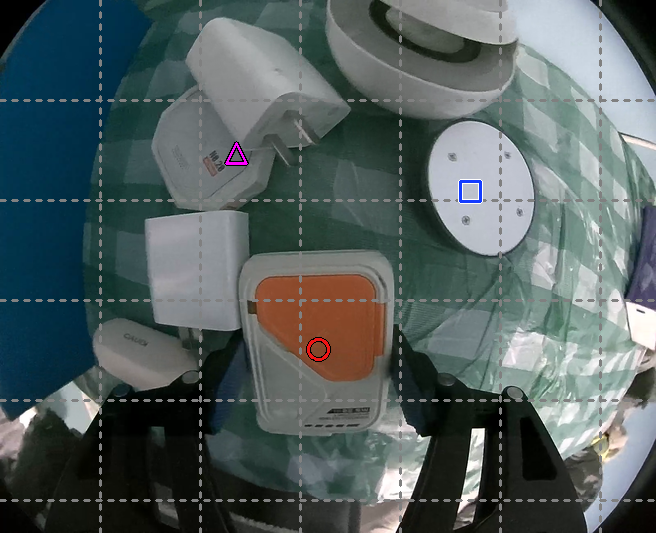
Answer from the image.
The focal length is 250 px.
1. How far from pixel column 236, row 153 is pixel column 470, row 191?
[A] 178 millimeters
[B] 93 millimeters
B
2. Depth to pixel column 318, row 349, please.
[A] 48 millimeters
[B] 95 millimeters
B
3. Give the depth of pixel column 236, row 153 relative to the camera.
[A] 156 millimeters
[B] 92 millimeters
B
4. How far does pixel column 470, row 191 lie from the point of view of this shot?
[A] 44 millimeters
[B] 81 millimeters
B
